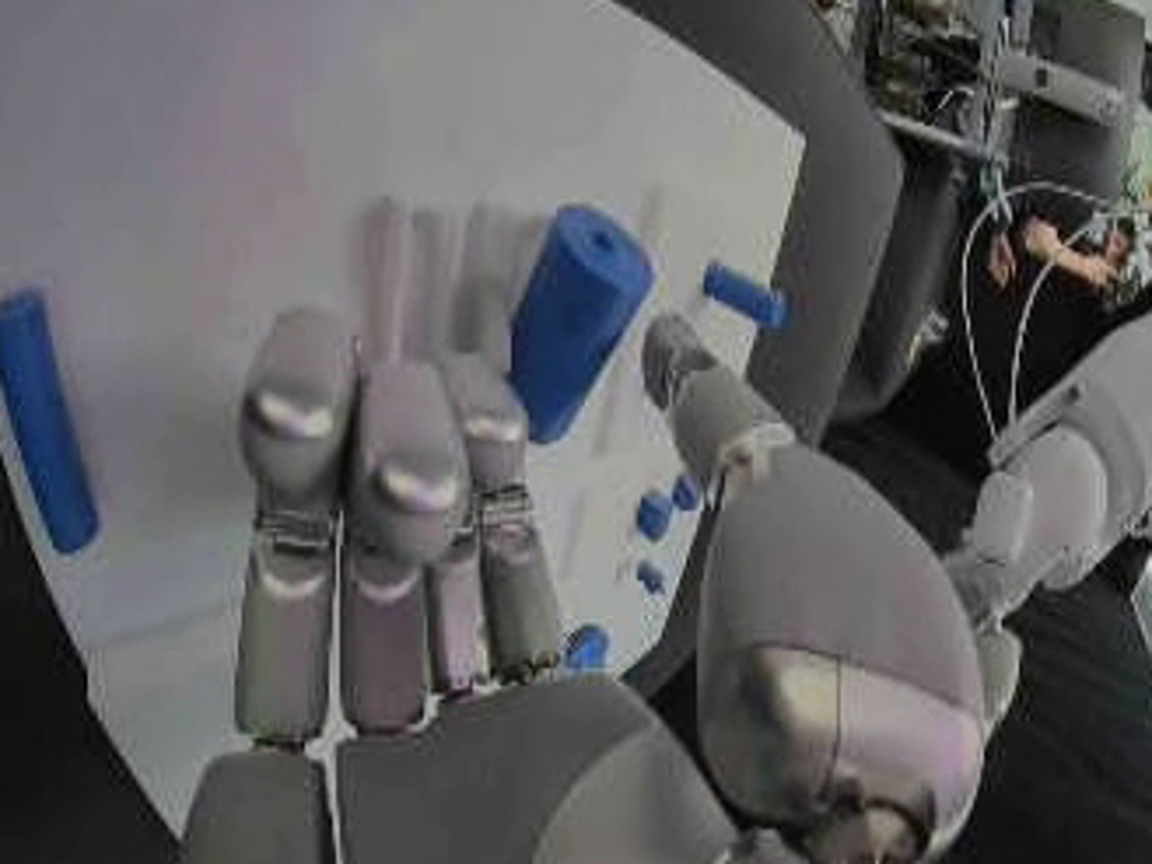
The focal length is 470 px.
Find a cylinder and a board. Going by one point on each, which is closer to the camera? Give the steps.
Cylinder: pixel (579, 313), depth ≈ 13.6 cm
Board: pixel (236, 61), depth ≈ 8.1 cm
Depths: 8.1 < 13.6
Closer to the camera: board
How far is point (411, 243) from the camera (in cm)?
13.0
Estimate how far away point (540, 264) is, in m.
0.141
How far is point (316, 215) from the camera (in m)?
0.109
